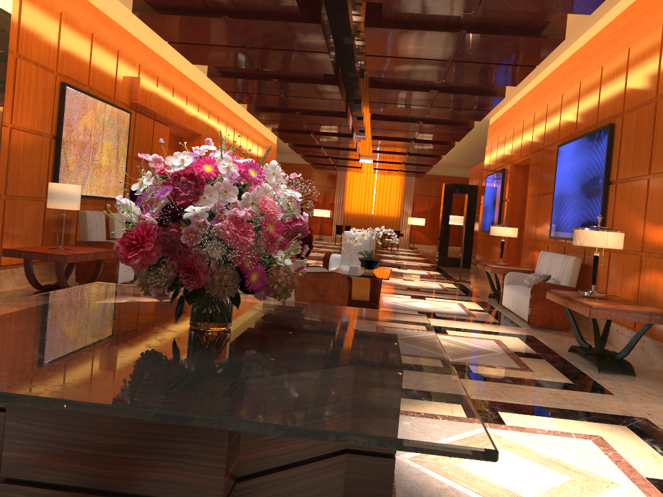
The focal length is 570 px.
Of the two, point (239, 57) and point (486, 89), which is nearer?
point (239, 57)

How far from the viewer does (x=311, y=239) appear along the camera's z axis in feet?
6.35

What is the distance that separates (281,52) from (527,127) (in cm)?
570

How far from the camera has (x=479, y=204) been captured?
19429 millimetres

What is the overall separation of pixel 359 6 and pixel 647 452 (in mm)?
6679

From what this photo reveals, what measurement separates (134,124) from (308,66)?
3359 millimetres

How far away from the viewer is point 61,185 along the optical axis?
20.4ft

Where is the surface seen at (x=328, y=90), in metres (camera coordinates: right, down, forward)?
(-0.05, -2.27, 9.66)

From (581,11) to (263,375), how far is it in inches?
206

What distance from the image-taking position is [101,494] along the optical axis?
4.27 feet

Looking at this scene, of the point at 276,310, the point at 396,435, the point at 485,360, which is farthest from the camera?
the point at 485,360

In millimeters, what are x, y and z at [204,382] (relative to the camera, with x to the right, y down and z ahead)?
(-299, 368, 1346)

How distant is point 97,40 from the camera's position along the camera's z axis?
815 centimetres

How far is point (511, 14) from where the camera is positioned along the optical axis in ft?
19.1

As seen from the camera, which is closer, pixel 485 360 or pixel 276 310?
pixel 276 310

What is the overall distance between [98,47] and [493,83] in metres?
5.68

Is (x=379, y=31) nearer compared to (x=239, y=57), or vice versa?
(x=379, y=31)

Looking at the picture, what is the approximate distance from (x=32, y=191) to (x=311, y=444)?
21.4 ft

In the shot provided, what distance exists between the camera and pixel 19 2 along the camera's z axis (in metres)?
6.39

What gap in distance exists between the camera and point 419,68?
7805 millimetres

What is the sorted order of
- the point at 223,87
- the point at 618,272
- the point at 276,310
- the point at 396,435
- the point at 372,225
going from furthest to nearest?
the point at 372,225
the point at 223,87
the point at 618,272
the point at 276,310
the point at 396,435

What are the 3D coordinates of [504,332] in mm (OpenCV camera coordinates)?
(2002, 1247, 6657)

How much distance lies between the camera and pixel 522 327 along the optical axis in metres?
7.20
